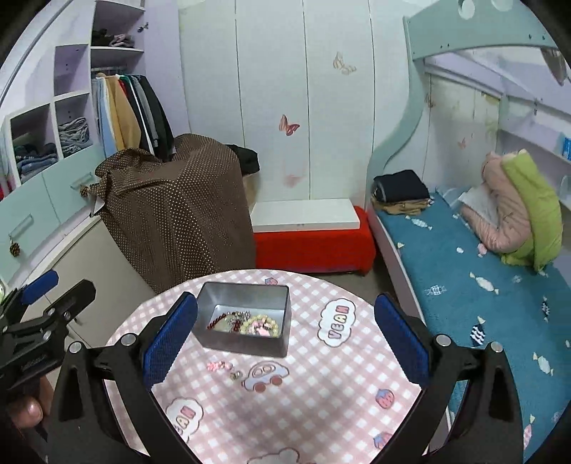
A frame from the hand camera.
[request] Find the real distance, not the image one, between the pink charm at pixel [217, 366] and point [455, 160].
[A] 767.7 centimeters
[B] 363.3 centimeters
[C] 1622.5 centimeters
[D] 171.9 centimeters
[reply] D
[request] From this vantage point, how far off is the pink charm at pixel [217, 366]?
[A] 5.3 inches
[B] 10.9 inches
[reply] B
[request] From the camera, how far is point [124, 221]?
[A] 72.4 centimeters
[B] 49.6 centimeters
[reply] A
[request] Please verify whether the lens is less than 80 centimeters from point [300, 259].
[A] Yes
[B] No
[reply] B
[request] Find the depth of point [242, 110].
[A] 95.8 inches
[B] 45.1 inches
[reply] B
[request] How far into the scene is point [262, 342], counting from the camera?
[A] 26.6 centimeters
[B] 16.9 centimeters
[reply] A
